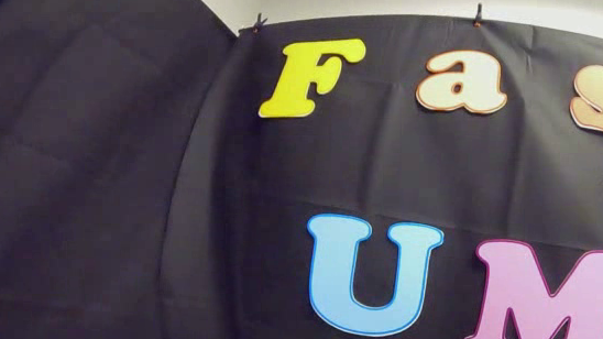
Question: Depth to pixel x=250, y=135, please.
Answer: Approx. 1133 millimeters

Question: Which is closer: pixel x=540, y=325, pixel x=167, y=195?
Answer: Pixel x=540, y=325

Question: Which is the more faraway one, pixel x=581, y=139 or pixel x=205, y=53?
Answer: Pixel x=205, y=53

Question: For the log: distance between pixel x=368, y=57 and pixel x=250, y=135?
Answer: Approx. 455 millimeters

Question: distance from camera to pixel x=199, y=234?
Answer: Approx. 1085 millimeters

Question: If I'm looking through this camera, how far away is pixel x=368, y=57?
Answer: Approx. 1069 millimeters

